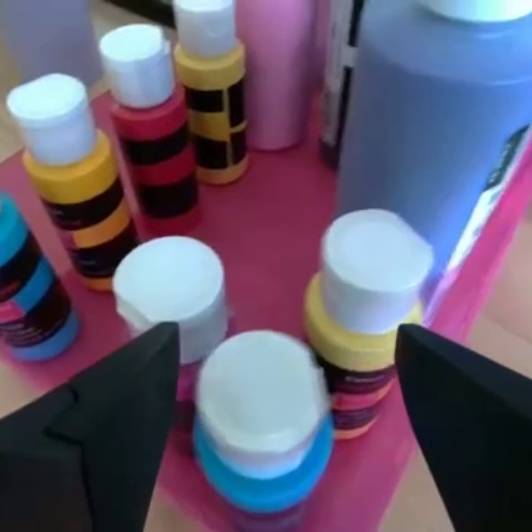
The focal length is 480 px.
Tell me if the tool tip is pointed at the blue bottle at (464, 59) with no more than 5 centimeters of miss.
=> no
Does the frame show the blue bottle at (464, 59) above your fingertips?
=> yes
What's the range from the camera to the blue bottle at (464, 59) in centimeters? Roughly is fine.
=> ~10 centimeters
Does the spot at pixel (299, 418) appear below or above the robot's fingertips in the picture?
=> below
